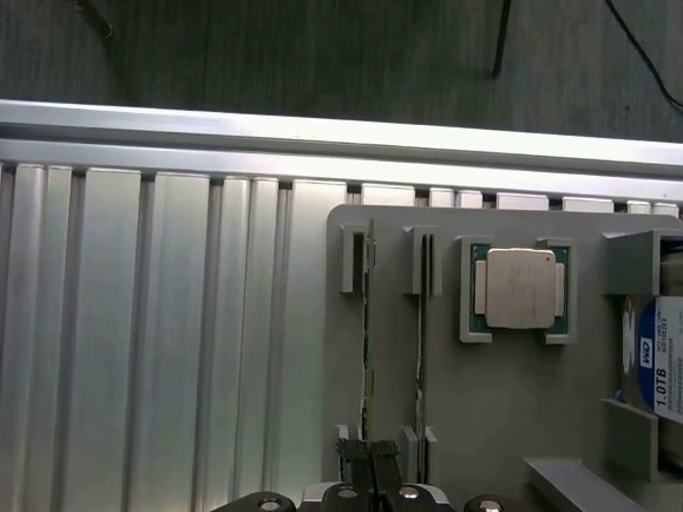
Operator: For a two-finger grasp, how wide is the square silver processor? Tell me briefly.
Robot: To fit around the square silver processor, the fingers should spread 3.8 cm.
